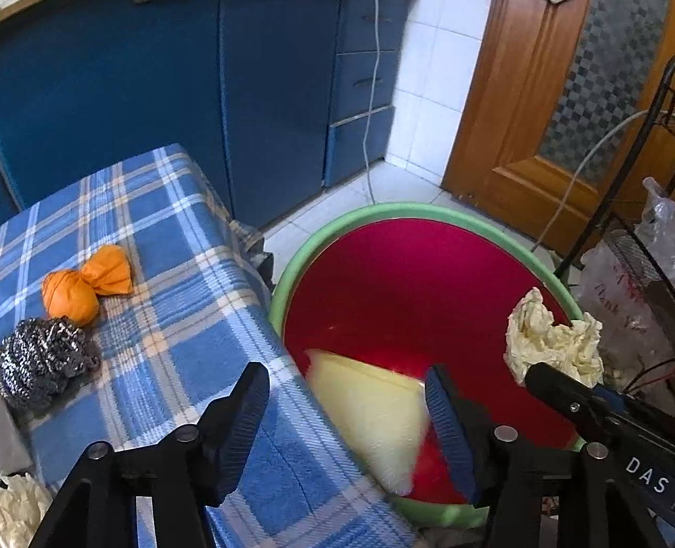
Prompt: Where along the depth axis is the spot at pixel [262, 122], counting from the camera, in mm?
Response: That's 739 mm.

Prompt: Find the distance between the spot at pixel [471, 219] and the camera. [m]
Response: Somewhere near 0.271 m.

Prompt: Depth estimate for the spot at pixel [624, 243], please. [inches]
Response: Looks like 13.3 in.

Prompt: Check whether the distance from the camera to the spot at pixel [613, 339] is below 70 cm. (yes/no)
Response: yes

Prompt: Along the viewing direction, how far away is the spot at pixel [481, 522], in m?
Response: 0.116 m or so.

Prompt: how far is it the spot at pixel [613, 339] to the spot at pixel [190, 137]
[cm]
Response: It comes to 89.4 cm.

